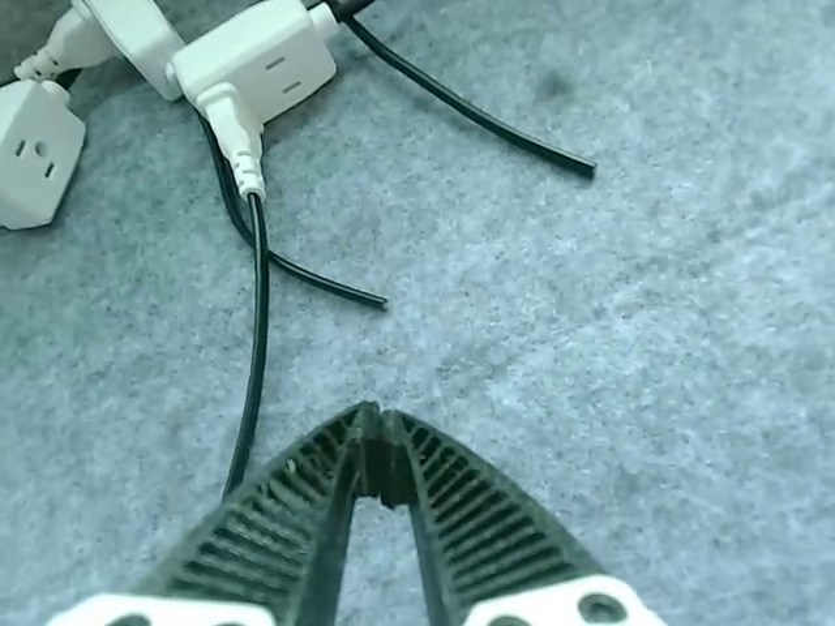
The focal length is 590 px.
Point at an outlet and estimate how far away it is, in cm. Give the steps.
Location: (42, 136)
Edges: (43, 84), (43, 224)
Span in the image = 224 - 84 = 140 px
True span ~ 5.0 cm
Distance = focal length * true span / span in the image = 590 * 5.0 / 140 = 21.1 cm
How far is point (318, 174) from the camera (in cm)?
20.2
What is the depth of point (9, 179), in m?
0.199
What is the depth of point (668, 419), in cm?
14.6
